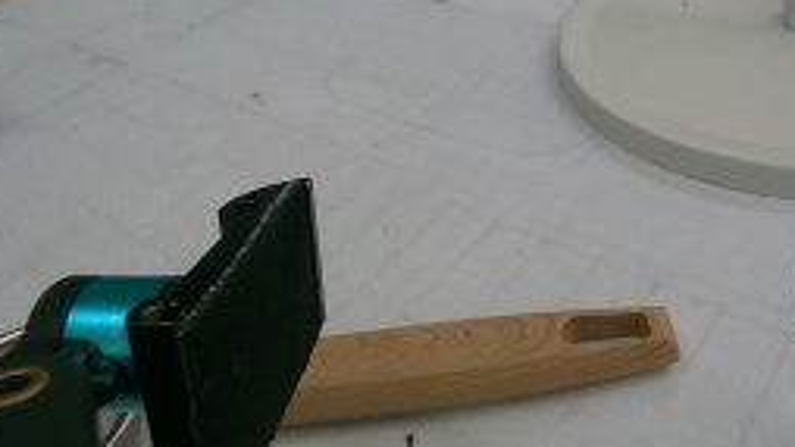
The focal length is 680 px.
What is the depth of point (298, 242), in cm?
9.3
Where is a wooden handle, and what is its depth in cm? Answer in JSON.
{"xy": [430, 367], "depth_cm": 16.5}
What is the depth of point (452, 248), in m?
0.22
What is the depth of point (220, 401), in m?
0.07
